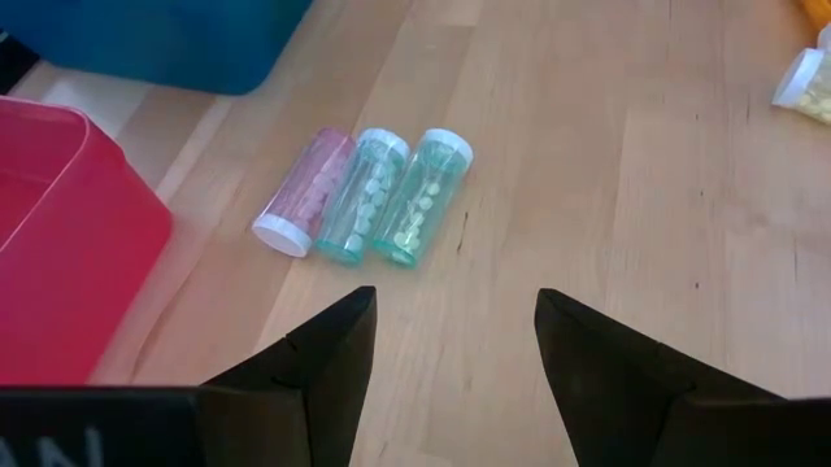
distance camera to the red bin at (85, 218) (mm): 164
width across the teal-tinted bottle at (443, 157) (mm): 25
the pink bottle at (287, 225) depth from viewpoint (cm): 19
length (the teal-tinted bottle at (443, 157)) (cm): 7
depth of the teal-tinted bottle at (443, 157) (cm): 20
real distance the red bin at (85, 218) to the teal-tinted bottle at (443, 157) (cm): 15
